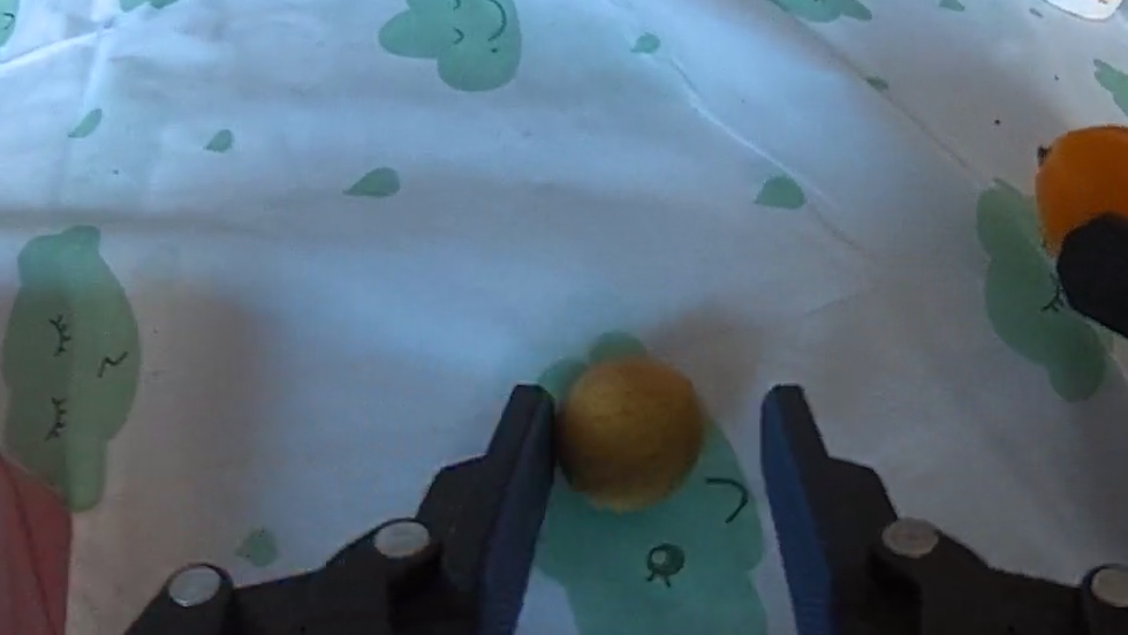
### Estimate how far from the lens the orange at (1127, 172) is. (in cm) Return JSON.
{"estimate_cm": 10.8}

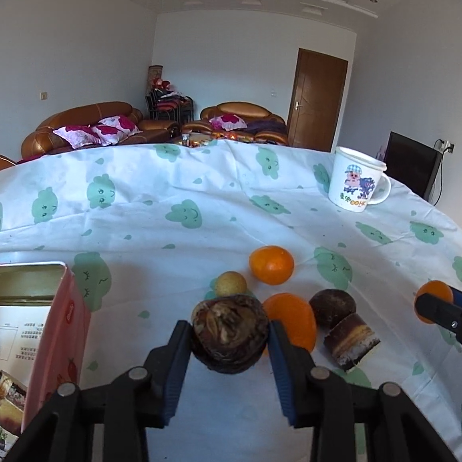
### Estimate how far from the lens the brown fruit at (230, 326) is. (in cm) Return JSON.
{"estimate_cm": 10.7}

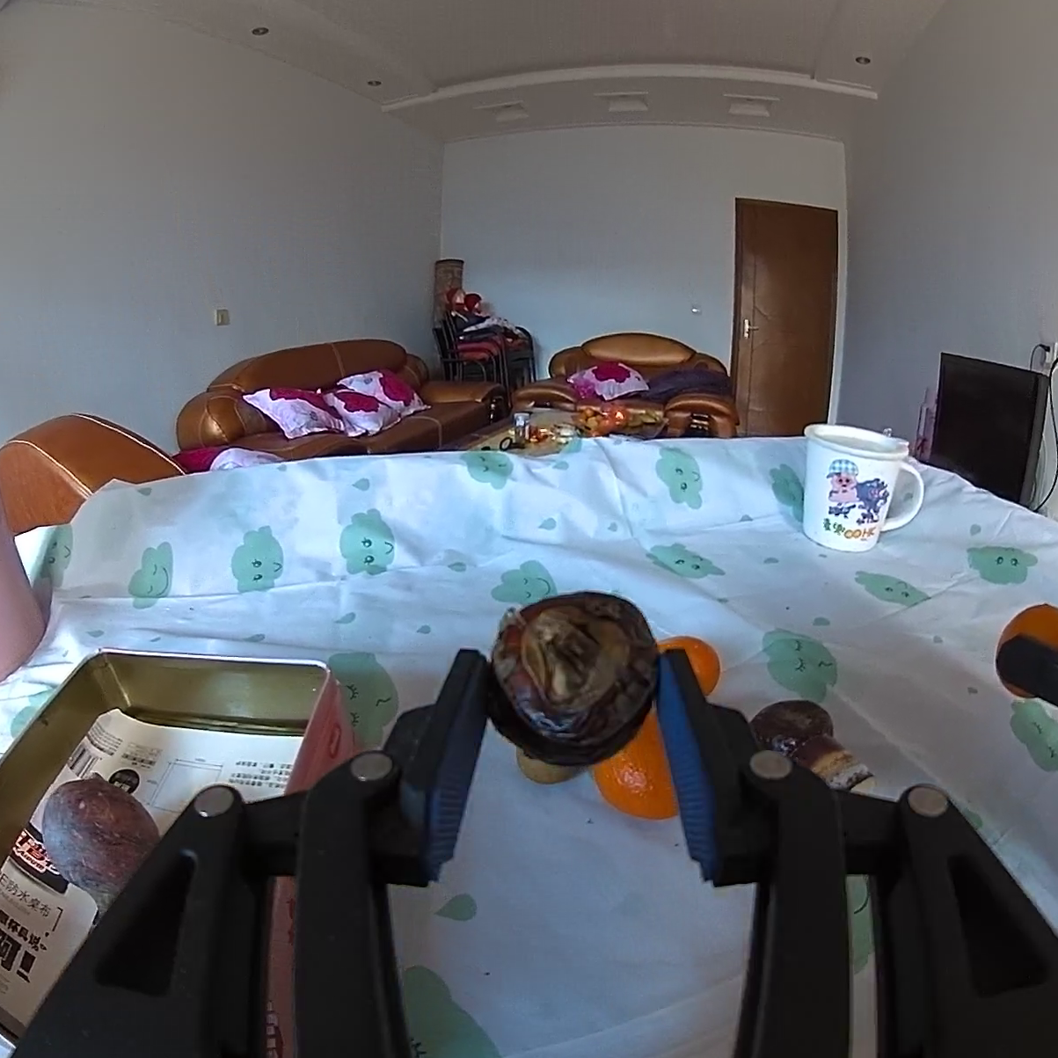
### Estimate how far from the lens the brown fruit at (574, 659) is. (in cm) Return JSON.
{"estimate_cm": 10.8}

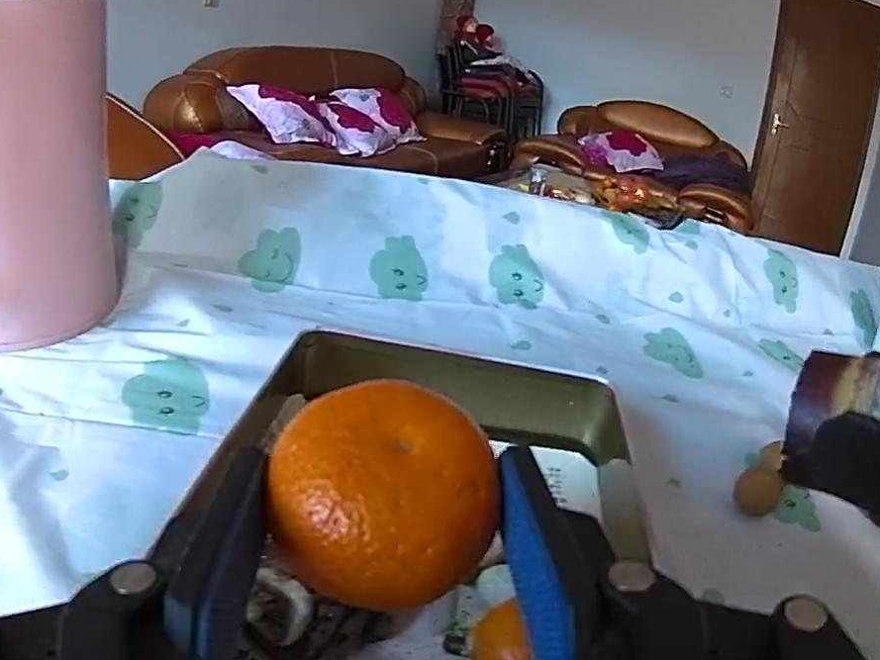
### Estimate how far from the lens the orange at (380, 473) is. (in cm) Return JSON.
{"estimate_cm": 10.2}

